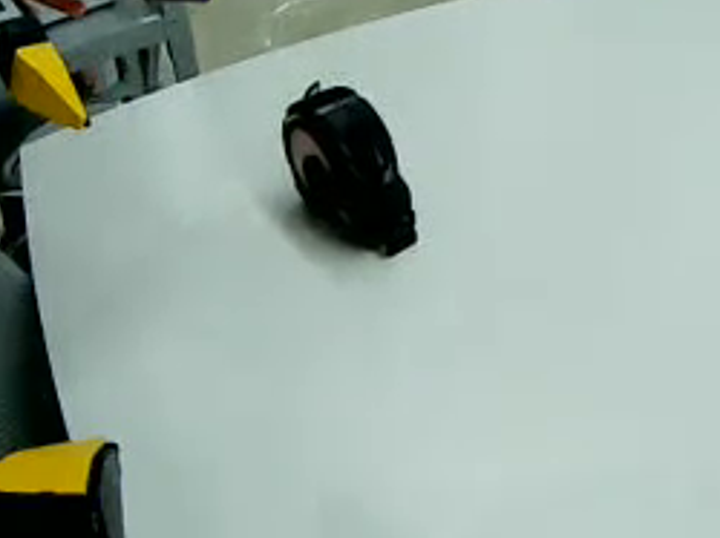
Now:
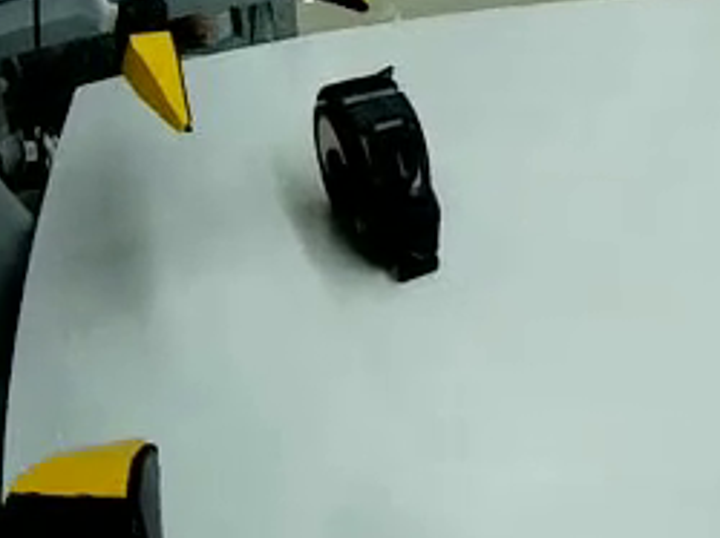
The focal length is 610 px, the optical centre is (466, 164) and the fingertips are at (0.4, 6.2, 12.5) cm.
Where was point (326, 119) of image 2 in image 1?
[301, 130]
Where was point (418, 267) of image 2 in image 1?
[401, 242]
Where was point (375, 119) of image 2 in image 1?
[348, 121]
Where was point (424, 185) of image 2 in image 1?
[394, 172]
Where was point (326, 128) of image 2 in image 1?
[302, 138]
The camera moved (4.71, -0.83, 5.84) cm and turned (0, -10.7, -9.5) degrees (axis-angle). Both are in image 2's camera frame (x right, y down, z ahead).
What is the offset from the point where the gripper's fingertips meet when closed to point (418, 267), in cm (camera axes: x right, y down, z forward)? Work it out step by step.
In image 1: (401, 242)
Lens distortion: small
Corrected for the turn = (401, 242) rotated by (0, 10.7, 9.5) degrees = (503, 239)
Disparity in x = 503 - 418 = 85 px
Pixels from centre = 503 - 466 = 37 px
Depth = (focal length * move right - pixels from centre * move ahead) / disparity = (610 * 4.71 - 37 * 5.84) / 85 = (2873.1 - 216.08) / 85 = 2657.02 / 85 = 31.3 cm
Right of the camera = (x - centre x) * depth / focal length = (418 - 466) * 31.3 / 610 = -2.5 cm
Down from the camera = (y - centre y) * depth / focal length = (267 - 164) * 31.3 / 610 = 5.3 cm
Offset = (right, down, depth) - fingertips = (-2.5, 5.3, 31.3) - (0.4, 6.2, 12.5) = (-2.9, -0.9, 18.8) cm
Would closing now pinch that exact spot? no
